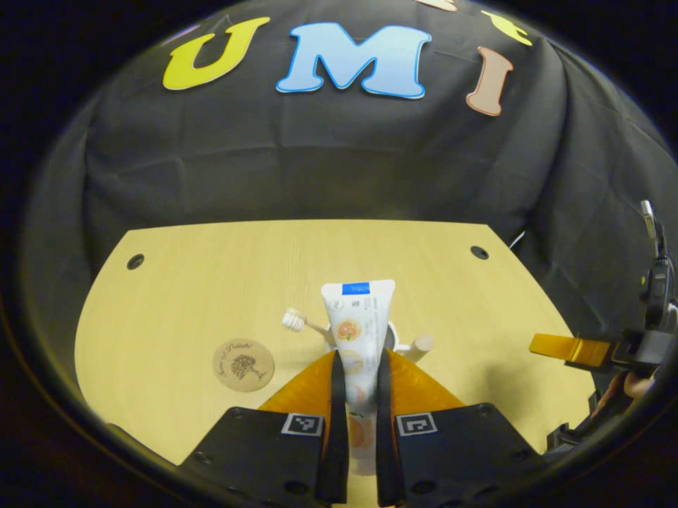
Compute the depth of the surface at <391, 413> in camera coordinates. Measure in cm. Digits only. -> 7.0
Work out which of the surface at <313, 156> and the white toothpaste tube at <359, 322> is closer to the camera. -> white toothpaste tube at <359, 322>
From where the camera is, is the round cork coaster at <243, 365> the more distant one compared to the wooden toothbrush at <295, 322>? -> yep
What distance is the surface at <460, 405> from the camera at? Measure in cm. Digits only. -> 6.6
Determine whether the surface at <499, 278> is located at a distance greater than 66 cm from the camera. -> nope
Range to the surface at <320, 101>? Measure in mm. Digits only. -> 470
